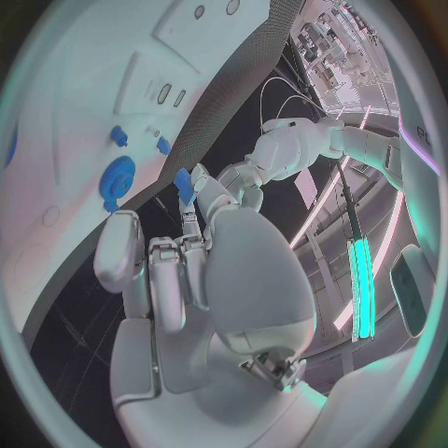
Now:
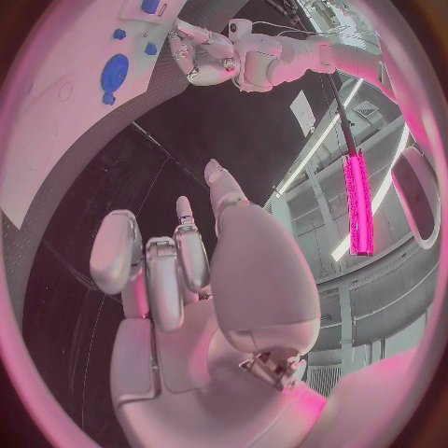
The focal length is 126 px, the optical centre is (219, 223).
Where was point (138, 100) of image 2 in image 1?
[147, 189]
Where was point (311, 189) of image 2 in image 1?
[311, 251]
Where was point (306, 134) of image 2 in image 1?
[309, 207]
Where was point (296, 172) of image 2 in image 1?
[297, 237]
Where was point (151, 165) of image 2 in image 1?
[156, 232]
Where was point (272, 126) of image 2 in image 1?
[277, 202]
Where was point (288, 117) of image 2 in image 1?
[293, 192]
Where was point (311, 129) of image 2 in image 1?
[313, 201]
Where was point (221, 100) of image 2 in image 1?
hidden
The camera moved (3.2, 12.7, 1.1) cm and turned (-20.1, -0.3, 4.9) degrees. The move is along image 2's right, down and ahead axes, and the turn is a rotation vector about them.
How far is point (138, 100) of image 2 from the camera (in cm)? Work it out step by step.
Match in image 1: (147, 189)
Lens distortion: too large to triangulate
Depth by eye ~ 24.6 cm
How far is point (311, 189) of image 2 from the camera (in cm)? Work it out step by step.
Match in image 1: (311, 251)
Lens distortion: too large to triangulate
Depth by eye ~ 260.0 cm
